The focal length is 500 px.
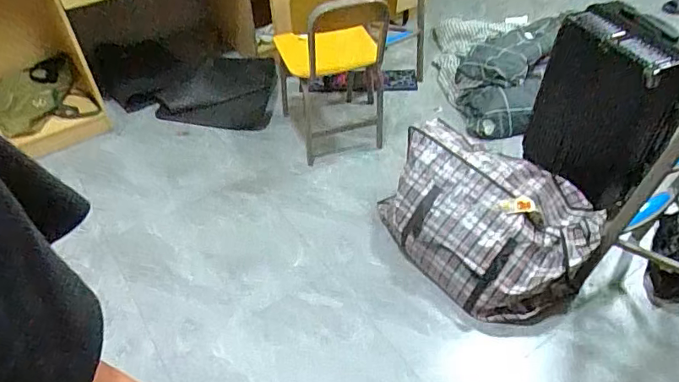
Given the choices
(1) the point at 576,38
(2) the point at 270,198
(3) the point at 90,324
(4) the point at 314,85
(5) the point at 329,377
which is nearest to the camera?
(3) the point at 90,324

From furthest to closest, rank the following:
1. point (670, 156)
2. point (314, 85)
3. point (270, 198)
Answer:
1. point (314, 85)
2. point (270, 198)
3. point (670, 156)

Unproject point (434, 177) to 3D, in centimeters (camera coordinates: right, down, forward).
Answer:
(30.3, -4.4, 160.7)

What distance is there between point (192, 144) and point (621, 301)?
5.638ft

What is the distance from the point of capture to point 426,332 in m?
1.525

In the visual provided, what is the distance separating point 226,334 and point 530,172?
1066 mm

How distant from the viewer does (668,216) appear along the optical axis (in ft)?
5.439

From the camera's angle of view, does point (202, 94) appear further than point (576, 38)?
Yes

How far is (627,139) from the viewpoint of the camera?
167.8cm

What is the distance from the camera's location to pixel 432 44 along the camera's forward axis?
8.365ft

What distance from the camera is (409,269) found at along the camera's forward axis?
67.33 inches

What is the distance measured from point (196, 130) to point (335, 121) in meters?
0.615

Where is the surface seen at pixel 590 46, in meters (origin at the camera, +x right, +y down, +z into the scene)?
(0.817, -0.471, 1.638)

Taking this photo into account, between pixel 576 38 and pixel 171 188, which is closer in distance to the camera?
pixel 576 38

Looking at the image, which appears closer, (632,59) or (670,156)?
(670,156)

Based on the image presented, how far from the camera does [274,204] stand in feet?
6.317

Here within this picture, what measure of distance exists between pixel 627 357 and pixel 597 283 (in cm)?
24.0

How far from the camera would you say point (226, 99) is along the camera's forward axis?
2542 millimetres

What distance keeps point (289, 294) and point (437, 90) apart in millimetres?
1249

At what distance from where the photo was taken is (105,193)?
6.266 ft

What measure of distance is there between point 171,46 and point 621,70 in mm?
2047

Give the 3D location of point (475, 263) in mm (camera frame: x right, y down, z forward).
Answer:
(406, 216, 1509)

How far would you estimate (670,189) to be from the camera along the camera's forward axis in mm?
1548
